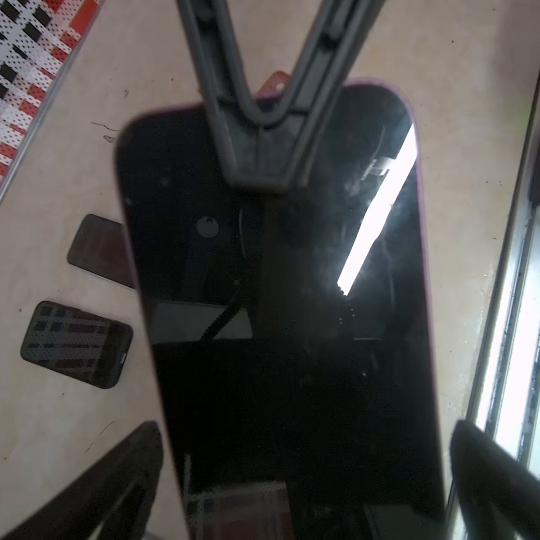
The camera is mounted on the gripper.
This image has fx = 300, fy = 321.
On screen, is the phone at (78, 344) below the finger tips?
No.
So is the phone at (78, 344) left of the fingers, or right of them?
Left.
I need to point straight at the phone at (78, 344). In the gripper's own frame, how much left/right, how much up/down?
Left by 28.3 cm, then down by 16.5 cm.
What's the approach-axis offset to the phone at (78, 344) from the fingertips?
24.4 cm.
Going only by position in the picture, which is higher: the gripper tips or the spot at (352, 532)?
The gripper tips.
